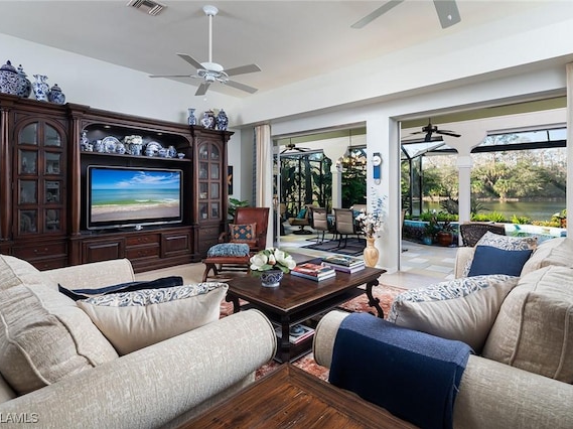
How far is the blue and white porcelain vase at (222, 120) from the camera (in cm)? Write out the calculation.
Opposite edges: (222, 108), (221, 130)
Real span ≈ 40.0 cm
Span in the image = √((222 − 221)² + (130 − 108)²) = 22 px
Focal length ≈ 320 px
Depth = focal length × real span ÷ span in the image = 320 × 40.0 ÷ 22 = 581.8 cm
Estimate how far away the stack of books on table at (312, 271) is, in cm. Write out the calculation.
Opposite edges: (290, 271), (335, 272)
Real span ≈ 40.2 cm
Span in the image = √((335 − 290)² + (272 − 271)²) = 45 px
Depth = focal length × real span ÷ span in the image = 320 × 40.2 ÷ 45 = 285.9 cm
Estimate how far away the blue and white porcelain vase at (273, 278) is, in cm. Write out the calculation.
Opposite edges: (260, 276), (283, 276)
Real span ≈ 18.1 cm
Span in the image = 283 − 260 = 23 px
Depth = focal length × real span ÷ span in the image = 320 × 18.1 ÷ 23 = 251.8 cm
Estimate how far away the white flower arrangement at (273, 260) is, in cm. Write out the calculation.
Opposite edges: (249, 260), (296, 263)
Real span ≈ 36.0 cm
Span in the image = √((296 − 249)² + (263 − 260)²) = 47 px
Depth = focal length × real span ÷ span in the image = 320 × 36.0 ÷ 47 = 245.1 cm
